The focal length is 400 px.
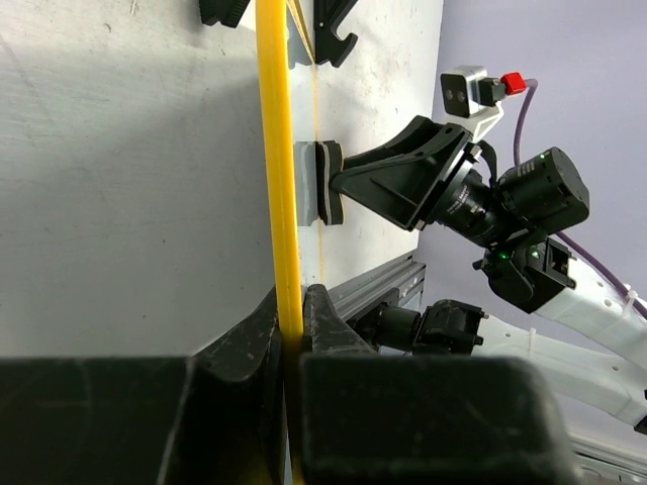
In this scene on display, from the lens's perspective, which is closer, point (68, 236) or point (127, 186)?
point (68, 236)

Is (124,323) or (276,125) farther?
(124,323)

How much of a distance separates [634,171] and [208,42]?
734mm

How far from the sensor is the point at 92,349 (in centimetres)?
20.5

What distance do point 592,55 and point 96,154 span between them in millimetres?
798

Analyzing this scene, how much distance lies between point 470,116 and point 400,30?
24.7 cm

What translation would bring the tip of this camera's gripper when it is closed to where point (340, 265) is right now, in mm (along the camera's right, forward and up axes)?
(34, 321, -6)

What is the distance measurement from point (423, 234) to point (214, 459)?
2.743 ft

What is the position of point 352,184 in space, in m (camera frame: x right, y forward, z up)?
(0.031, 0.341, 0.053)

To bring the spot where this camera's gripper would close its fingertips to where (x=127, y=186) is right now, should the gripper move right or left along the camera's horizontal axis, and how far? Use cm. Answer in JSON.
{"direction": "left", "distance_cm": 9.4}

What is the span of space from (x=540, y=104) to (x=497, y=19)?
176 millimetres

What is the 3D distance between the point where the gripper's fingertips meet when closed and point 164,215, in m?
0.123

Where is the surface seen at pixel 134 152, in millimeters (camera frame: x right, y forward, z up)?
(-96, 209, 50)

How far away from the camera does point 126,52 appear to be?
197 millimetres

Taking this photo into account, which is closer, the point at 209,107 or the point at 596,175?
the point at 209,107

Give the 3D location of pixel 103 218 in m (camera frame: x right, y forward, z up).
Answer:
(-0.107, 0.200, 0.014)

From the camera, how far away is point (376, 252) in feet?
1.896

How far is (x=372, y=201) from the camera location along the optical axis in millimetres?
350

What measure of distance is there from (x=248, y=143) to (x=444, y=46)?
2.116 feet

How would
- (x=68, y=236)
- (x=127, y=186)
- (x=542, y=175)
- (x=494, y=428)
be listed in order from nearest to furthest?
1. (x=494, y=428)
2. (x=68, y=236)
3. (x=127, y=186)
4. (x=542, y=175)

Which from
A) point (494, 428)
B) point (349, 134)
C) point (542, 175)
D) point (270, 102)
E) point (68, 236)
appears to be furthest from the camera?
point (349, 134)

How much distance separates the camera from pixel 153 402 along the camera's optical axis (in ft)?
0.106

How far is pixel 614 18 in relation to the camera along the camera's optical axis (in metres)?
0.648

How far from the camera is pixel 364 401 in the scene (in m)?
0.032

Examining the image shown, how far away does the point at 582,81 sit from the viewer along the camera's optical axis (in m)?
0.678

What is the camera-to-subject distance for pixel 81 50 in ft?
0.582

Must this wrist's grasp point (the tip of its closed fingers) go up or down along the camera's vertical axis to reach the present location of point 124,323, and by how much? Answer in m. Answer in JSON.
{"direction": "down", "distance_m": 0.026}
